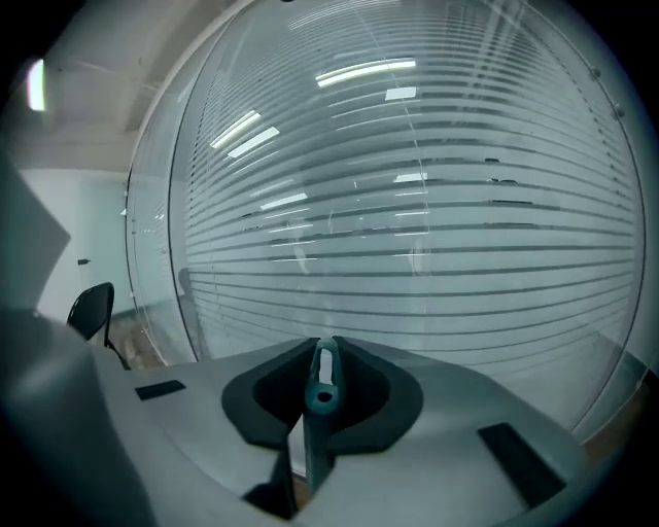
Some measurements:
1. For the log: distance between the spot at pixel x=463, y=247 and the spot at pixel x=244, y=271? Report lengths in meters. Round it.
0.31 m.
2. Quick one: depth of the spot at pixel x=244, y=271? Report lengths in meters. Round it.
0.25 m.
3. How much larger is the depth of the spot at pixel x=232, y=224 than that of the spot at pixel x=422, y=150? Report lengths in meters. Round it.
0.13 m.
4. how far away is the spot at pixel x=309, y=209 from the camera in this shot
Report lengths in meters. Round it.
0.19 m.
5. How far is the spot at pixel x=236, y=327 from me, looking through this camera? Report lengths in meters. Round it.
0.28 m.
